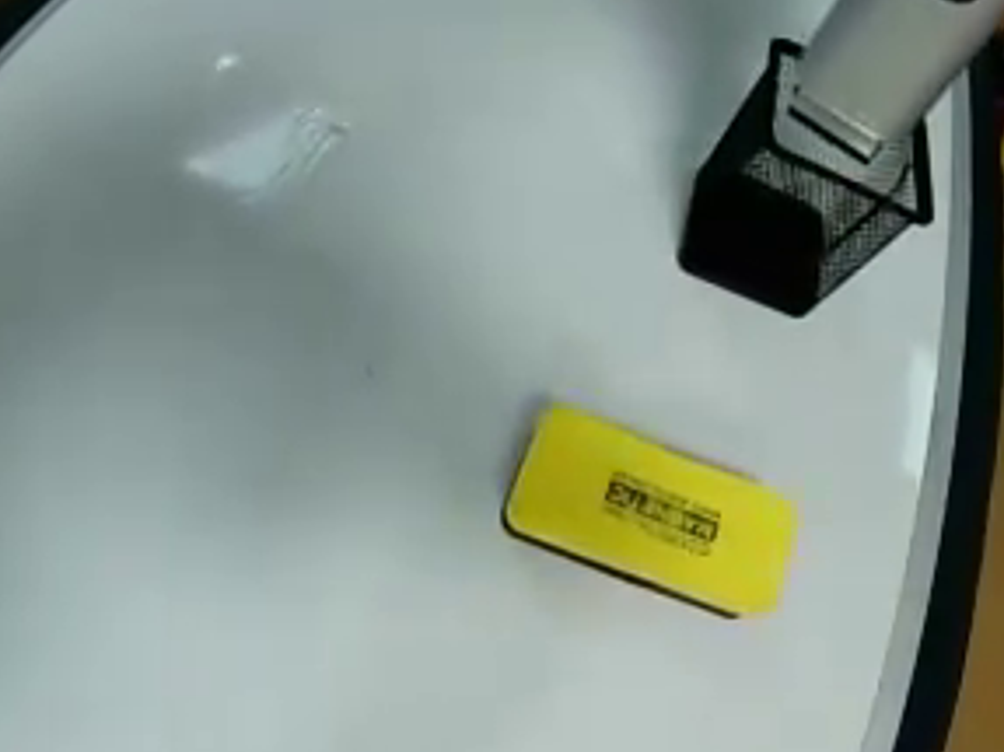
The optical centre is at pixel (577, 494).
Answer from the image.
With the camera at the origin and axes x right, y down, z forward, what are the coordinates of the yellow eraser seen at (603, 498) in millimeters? (12, 3, 269)
